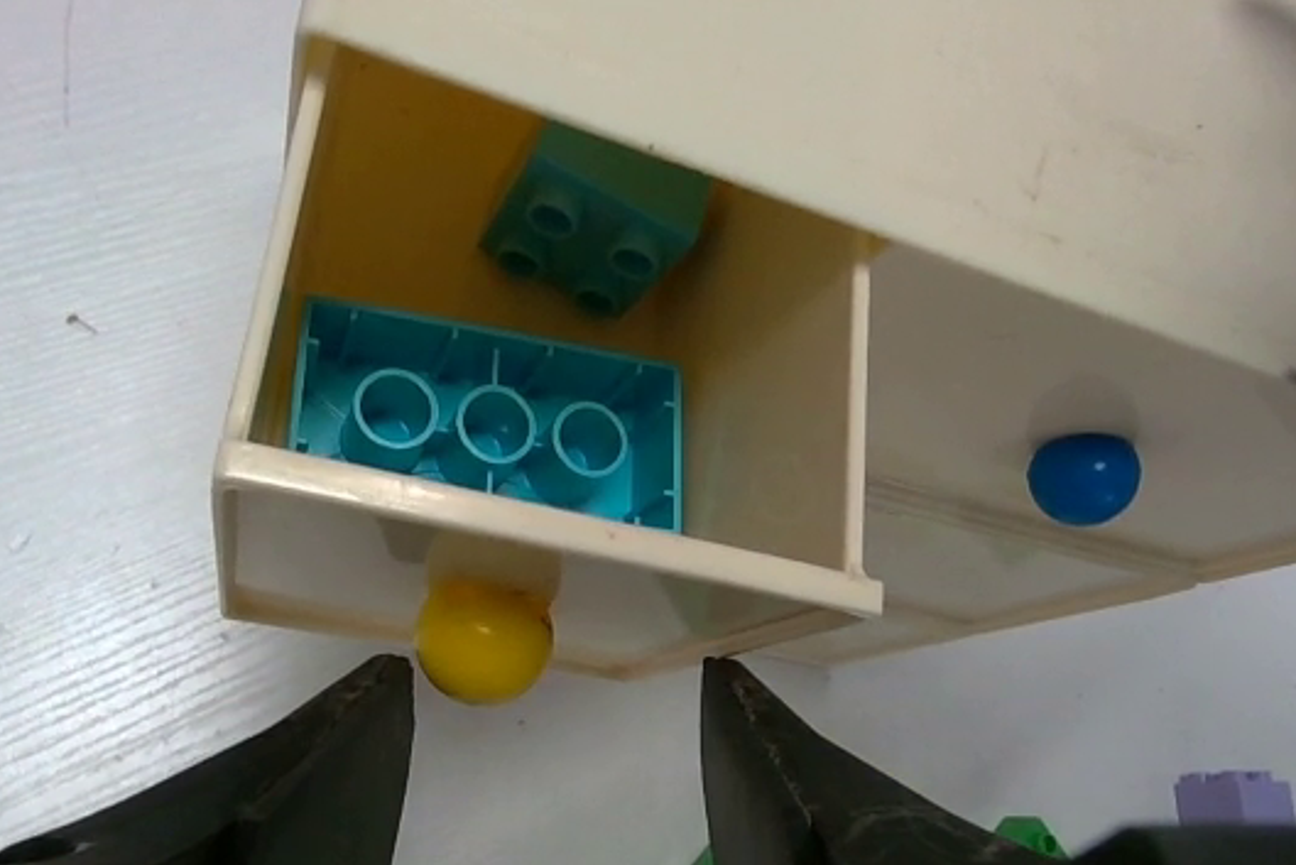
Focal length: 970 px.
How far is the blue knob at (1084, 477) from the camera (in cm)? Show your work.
Physical size ≈ 1.8 cm
Opposite edges: (1084, 432), (1084, 525)
Size in pixels = 525 - 432 = 93 px
Depth = focal length * physical size / size in pixels = 970 * 1.8 / 93 = 18.8 cm
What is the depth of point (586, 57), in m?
0.113
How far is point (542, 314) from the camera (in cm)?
18.4
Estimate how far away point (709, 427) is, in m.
0.159
